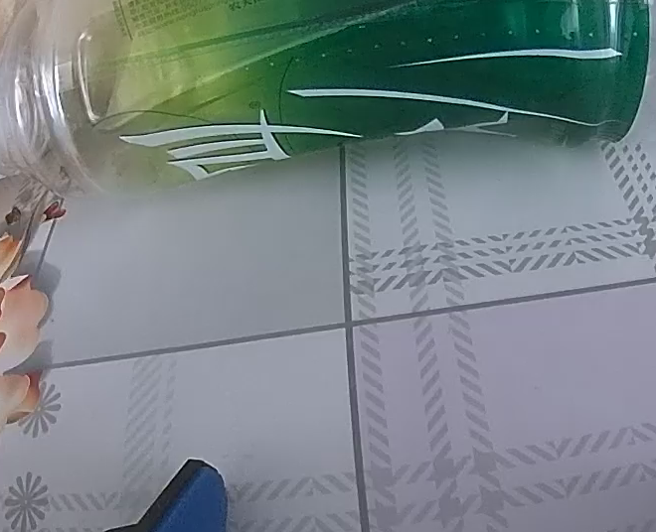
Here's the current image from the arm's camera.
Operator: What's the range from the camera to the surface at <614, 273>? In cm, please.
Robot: 13.3 cm.
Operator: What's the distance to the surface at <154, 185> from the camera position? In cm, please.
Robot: 16.4 cm.
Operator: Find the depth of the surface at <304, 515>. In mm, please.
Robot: The depth is 114 mm.
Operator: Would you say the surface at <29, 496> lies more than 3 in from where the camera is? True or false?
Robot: True.
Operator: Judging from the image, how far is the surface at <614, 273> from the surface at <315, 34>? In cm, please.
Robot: Straight line: 8.9 cm.
